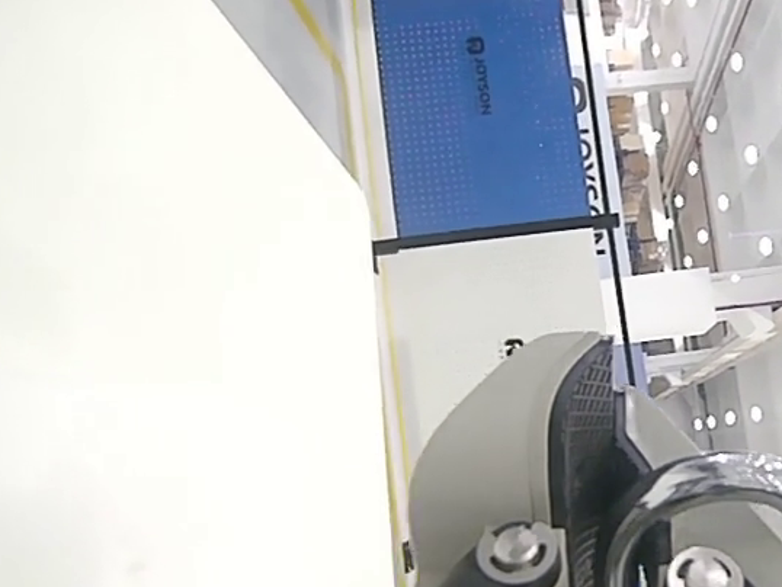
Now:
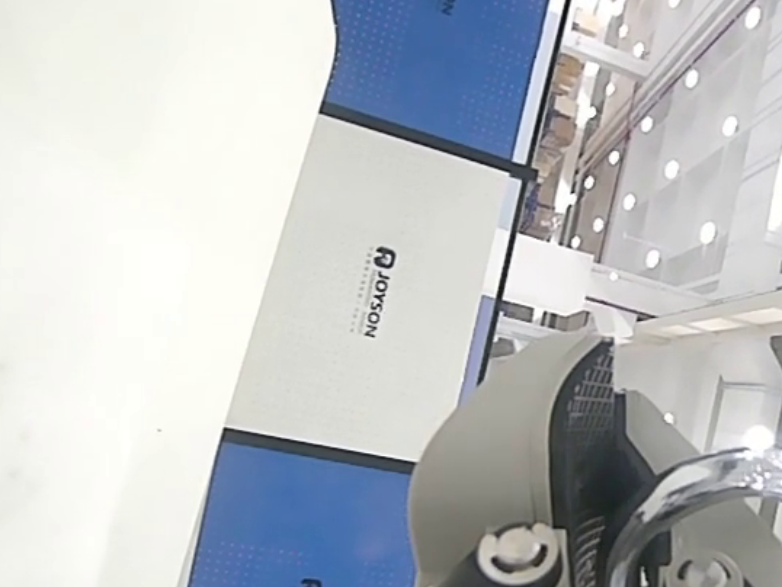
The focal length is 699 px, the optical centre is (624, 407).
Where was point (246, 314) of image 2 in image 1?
[370, 448]
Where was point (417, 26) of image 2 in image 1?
[468, 136]
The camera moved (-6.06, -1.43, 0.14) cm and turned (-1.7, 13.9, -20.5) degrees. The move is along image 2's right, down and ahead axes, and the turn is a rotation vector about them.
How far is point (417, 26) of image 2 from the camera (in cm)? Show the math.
Same point in image 1: (468, 136)
Lens distortion: too large to triangulate
Depth ≈ 291.5 cm
